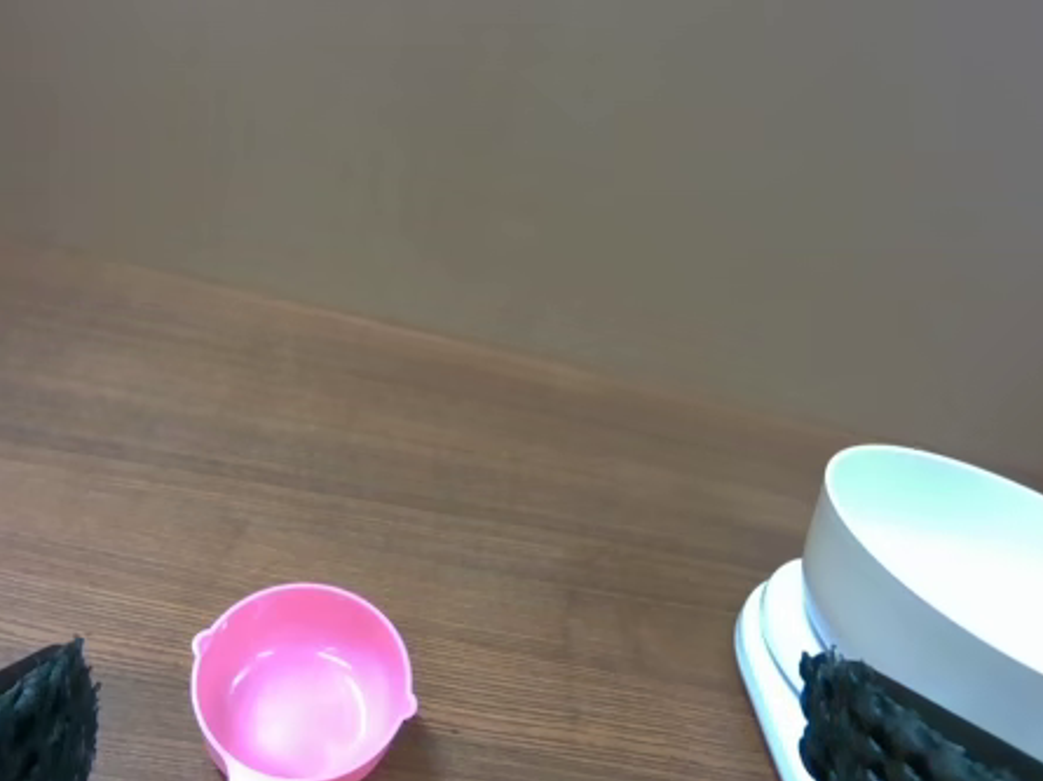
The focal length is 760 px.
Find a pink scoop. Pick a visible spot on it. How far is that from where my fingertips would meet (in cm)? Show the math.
Where the fingertips would meet: pixel (457, 694), depth ~ 9.5 cm
Pink scoop: pixel (301, 688), depth ~ 28.7 cm
Forward = object depth - fingertip depth = 28.7 - 9.5 = 19.2 cm
Right of the fingertips ~ -6.1 cm
Down from the fingertips ~ 6.6 cm
Straight-line distance = sqrt(forward**2 + right**2 + down**2) = sqrt(19.2**2 + (-6.1)**2 + 6.6**2) = 21.2 cm
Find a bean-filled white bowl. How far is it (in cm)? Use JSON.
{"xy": [976, 589], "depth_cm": 38.2}
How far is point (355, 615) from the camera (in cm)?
28.4
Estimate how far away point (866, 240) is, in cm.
57.9
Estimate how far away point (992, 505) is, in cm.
37.9
